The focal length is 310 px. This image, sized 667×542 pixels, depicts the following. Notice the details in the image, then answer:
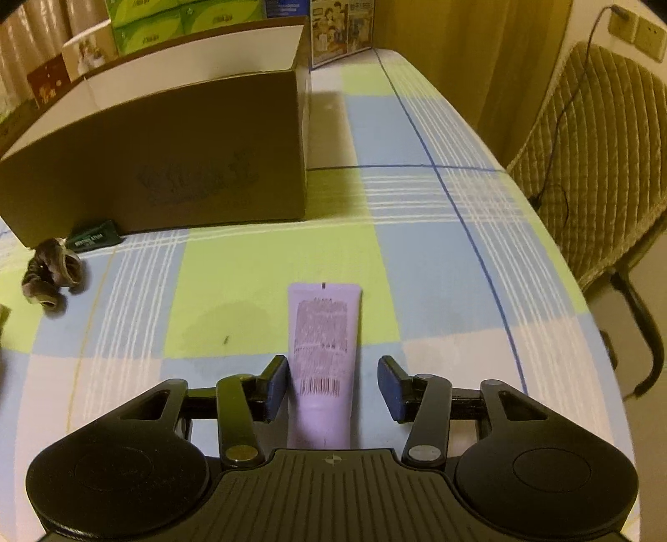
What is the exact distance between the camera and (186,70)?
30.1 cm

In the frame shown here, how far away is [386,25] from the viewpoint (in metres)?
0.466

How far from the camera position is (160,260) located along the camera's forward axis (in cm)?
21.4

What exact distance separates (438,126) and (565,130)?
47.8cm

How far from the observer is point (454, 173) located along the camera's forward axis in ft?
0.888

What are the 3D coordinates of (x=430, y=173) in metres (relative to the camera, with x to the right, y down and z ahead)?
(0.091, -0.108, 0.269)

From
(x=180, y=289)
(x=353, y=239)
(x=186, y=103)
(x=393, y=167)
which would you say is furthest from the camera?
(x=393, y=167)

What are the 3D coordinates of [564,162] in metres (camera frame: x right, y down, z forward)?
(0.534, -0.291, 0.530)

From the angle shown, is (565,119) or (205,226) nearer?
(205,226)

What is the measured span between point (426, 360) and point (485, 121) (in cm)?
79.1

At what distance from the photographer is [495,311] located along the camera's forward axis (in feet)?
0.620

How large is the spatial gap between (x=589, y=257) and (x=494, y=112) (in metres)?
0.448

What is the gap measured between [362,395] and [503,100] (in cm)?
84.1

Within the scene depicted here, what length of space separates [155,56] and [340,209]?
13.35 inches

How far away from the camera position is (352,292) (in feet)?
0.608

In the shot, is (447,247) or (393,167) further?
(393,167)

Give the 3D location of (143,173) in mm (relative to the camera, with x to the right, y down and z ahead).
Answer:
(-133, -81, 179)

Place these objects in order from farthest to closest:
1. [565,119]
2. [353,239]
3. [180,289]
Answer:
[565,119]
[353,239]
[180,289]

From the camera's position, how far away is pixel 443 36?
48.2 cm

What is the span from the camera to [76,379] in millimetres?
156

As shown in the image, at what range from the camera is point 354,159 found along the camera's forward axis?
27.7 cm

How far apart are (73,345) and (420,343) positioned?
24.5cm

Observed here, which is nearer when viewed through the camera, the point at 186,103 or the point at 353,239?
the point at 186,103
